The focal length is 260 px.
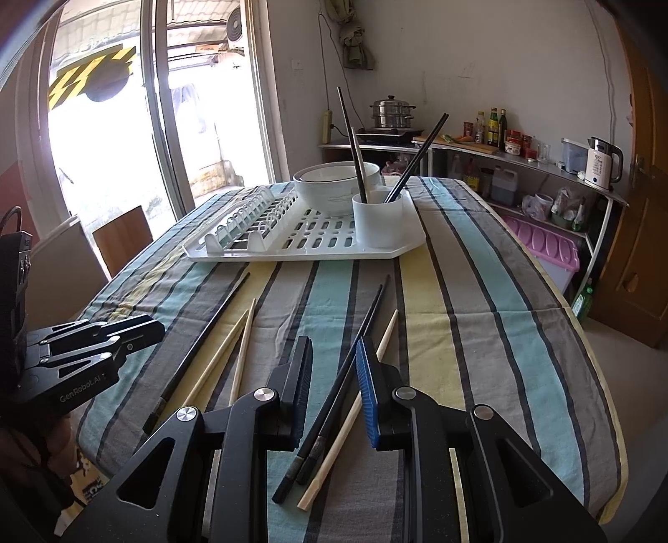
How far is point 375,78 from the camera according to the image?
4.702ft

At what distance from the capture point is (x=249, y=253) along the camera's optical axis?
36.4 cm

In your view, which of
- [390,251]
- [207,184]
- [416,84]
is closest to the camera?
[390,251]

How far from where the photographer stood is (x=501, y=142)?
44.34 inches

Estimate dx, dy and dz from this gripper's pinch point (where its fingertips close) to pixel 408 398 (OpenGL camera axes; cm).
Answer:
(2.4, -0.2, 5.4)

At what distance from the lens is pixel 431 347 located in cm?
21.2

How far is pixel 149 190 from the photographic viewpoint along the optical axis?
40.50 inches

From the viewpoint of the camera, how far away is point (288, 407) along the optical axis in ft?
0.244

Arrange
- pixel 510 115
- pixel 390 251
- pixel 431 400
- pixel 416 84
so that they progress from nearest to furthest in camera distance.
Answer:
1. pixel 431 400
2. pixel 390 251
3. pixel 510 115
4. pixel 416 84

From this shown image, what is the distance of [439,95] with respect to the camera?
4.142 feet

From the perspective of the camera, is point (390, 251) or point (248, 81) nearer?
point (390, 251)

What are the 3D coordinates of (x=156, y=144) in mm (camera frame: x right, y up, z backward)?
(-876, 680, -928)

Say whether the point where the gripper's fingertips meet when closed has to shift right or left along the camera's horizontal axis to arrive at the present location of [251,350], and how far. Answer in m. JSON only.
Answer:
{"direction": "left", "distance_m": 0.077}

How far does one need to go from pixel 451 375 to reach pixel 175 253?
480 millimetres

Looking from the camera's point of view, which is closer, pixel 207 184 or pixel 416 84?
pixel 416 84

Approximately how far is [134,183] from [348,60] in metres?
1.618

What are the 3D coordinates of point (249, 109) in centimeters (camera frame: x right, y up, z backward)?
(-53.1, 109.6, -131.9)

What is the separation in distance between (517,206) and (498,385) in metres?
1.524

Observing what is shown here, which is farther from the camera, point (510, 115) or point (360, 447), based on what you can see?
point (510, 115)

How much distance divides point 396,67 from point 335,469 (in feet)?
6.707

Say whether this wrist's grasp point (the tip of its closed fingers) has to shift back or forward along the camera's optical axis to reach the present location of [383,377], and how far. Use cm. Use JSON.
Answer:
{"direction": "back", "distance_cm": 4.0}

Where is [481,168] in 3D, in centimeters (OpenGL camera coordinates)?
(91.6, 68.5, -128.0)

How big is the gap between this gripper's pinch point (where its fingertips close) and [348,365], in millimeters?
86

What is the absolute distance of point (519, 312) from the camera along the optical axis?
22.5 centimetres

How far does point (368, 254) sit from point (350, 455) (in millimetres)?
225

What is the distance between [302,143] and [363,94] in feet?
2.274

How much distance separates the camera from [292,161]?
146.0 centimetres
